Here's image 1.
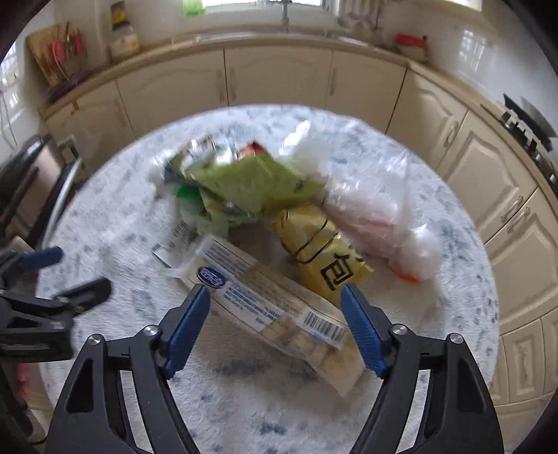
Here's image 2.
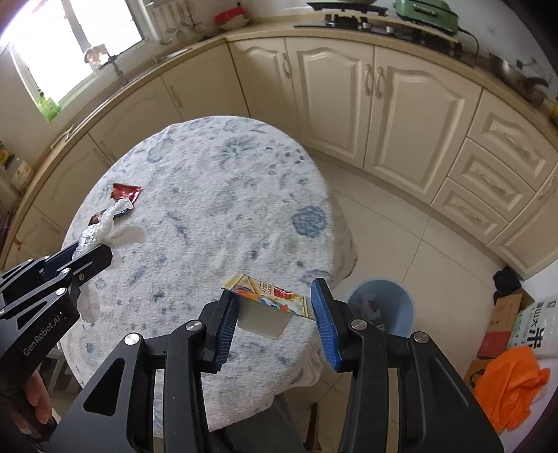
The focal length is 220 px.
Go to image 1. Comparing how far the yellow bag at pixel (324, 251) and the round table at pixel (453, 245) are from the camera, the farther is the round table.
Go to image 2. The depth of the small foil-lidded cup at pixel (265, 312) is 102 mm.
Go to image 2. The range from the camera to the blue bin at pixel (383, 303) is 686 mm.
